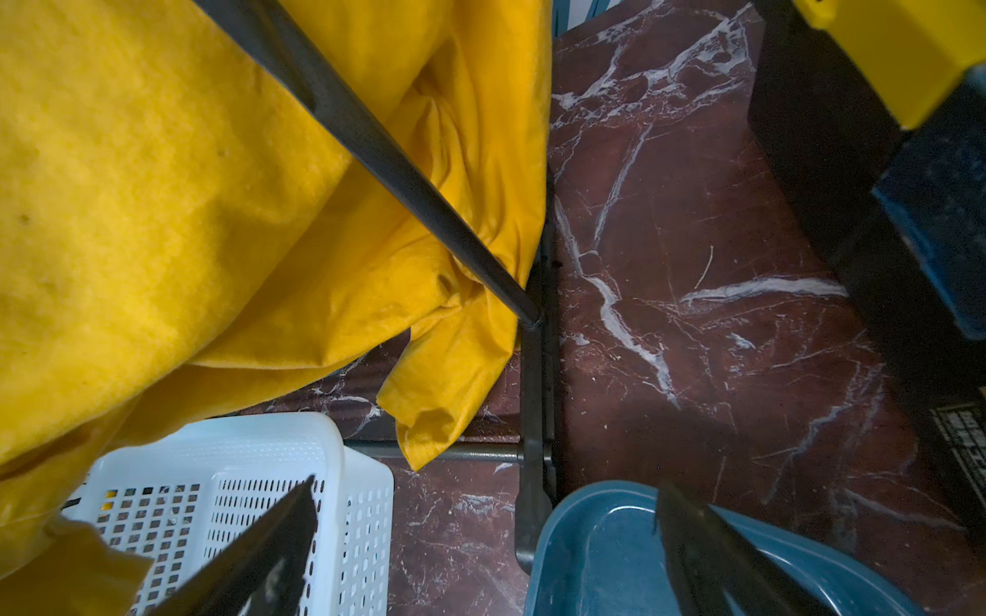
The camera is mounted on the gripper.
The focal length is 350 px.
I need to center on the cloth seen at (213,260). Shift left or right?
left
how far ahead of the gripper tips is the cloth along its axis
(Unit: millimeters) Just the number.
32
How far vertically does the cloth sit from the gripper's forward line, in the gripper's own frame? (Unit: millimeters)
up: 54
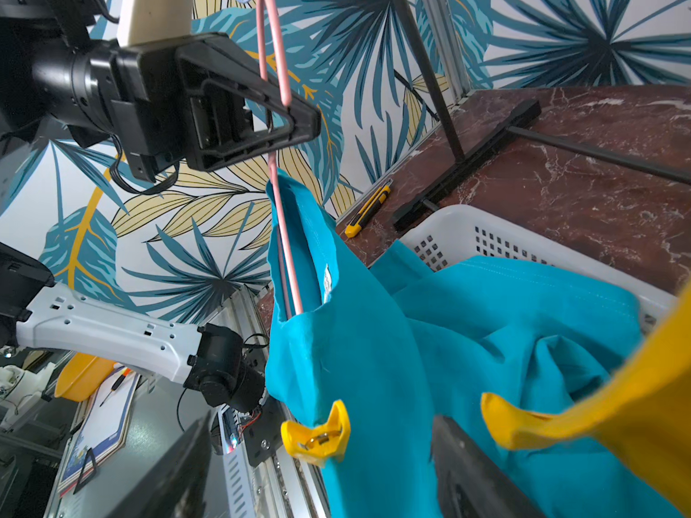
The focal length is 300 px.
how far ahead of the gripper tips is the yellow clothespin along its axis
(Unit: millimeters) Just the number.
28
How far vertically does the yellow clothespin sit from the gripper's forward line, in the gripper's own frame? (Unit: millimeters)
down: 48
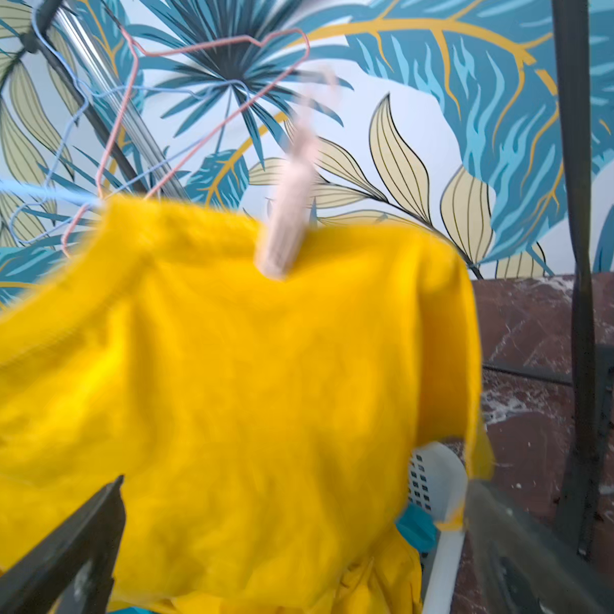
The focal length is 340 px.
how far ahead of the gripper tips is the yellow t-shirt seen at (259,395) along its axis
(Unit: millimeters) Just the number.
81
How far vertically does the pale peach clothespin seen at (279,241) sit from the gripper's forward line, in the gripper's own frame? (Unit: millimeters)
up: 44
